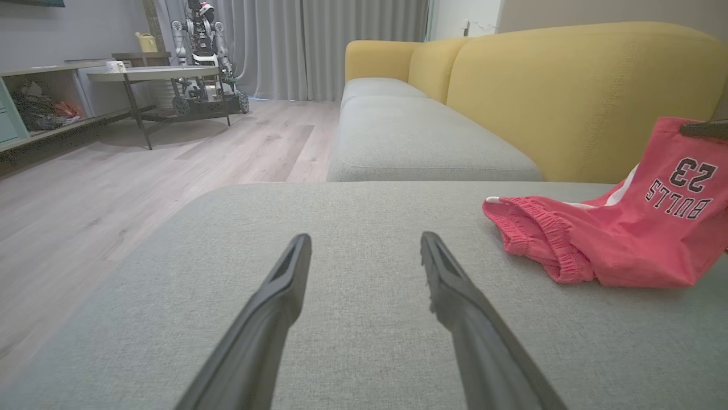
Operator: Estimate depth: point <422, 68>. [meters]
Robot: 2.115 meters
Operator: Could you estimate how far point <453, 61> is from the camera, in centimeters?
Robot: 155.5 centimeters
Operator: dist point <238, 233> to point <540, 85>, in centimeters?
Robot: 90.0 centimeters
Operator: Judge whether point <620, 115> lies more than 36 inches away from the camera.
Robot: no
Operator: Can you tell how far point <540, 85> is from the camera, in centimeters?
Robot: 79.1 centimeters
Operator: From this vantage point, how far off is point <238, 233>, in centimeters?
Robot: 35.5 centimeters
